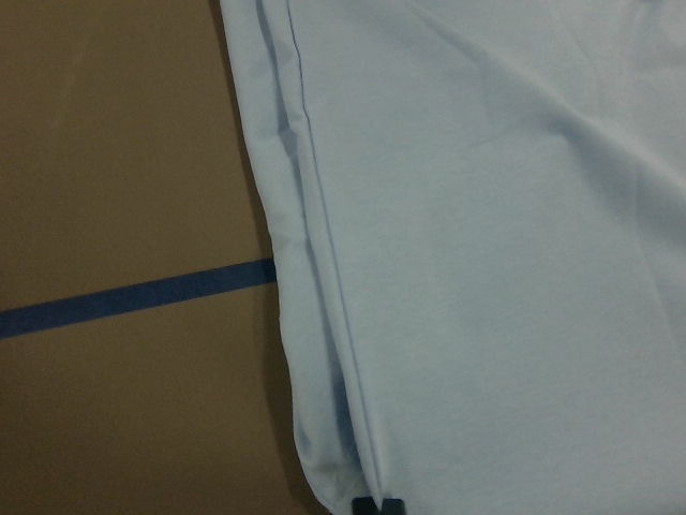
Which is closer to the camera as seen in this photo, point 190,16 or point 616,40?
point 190,16

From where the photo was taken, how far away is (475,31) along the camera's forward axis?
0.244 meters

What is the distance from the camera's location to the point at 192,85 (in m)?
0.219

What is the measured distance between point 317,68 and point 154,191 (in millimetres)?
91

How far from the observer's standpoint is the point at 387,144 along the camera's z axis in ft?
0.710

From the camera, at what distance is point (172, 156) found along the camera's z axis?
20.6cm

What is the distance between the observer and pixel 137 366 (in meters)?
0.177

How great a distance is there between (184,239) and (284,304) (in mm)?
47

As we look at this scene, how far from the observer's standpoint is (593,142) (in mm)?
227

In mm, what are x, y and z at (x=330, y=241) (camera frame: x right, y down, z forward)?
(-5, -7, 197)

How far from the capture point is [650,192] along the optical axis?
0.722 feet

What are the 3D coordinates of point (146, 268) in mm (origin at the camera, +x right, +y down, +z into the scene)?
(-75, 3, 189)

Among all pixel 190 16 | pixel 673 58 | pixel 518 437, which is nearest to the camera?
pixel 518 437

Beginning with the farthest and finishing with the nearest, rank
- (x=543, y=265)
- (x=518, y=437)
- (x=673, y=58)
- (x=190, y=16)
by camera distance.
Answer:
(x=673, y=58)
(x=190, y=16)
(x=543, y=265)
(x=518, y=437)

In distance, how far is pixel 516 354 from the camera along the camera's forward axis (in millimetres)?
193

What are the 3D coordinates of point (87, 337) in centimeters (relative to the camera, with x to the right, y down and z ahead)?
(-9.2, 2.8, 17.8)

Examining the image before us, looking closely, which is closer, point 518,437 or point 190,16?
point 518,437

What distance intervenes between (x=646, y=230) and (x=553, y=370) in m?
0.076

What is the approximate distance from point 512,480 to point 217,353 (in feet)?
0.379

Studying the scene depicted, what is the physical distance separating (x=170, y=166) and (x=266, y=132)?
42 millimetres

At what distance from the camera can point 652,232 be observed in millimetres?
212

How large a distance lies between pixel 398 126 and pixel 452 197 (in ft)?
0.133

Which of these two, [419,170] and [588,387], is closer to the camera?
[588,387]
